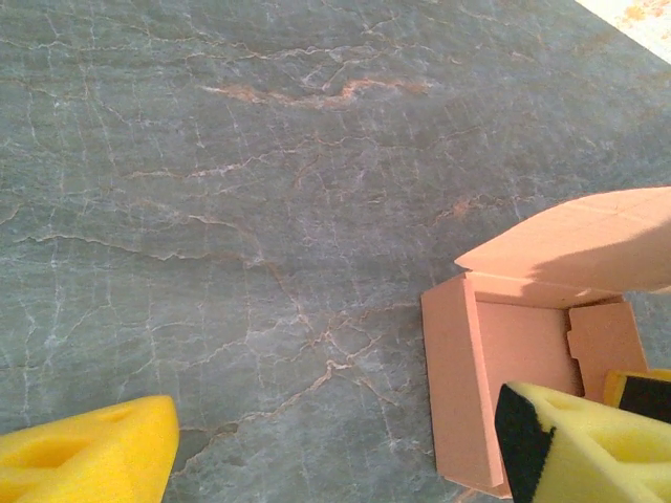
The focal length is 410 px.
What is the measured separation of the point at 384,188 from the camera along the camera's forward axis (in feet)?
0.88

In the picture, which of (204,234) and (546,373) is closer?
(204,234)

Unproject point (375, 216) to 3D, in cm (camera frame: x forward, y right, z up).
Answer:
(25.7, 2.8, 2.2)

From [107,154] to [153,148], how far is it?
0.070 ft

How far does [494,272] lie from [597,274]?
5.8cm

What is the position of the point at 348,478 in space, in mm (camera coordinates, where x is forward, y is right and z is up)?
(200, 9, -110)

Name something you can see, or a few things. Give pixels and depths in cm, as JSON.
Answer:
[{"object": "wall", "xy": [453, 389], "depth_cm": 22.0}, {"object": "lid", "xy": [587, 246], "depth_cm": 18.5}]

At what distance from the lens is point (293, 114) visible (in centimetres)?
25.2

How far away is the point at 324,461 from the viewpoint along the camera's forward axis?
0.20 metres

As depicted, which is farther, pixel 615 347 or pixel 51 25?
pixel 615 347

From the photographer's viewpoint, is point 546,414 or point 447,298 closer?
point 546,414

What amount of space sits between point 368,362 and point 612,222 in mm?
132

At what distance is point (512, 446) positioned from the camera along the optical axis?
83mm

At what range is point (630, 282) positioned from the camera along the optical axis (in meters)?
0.24

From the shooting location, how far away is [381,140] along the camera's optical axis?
280mm

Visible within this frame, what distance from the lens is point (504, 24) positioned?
15.96 inches

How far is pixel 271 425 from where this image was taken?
0.19 m

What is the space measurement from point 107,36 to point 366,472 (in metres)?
0.26
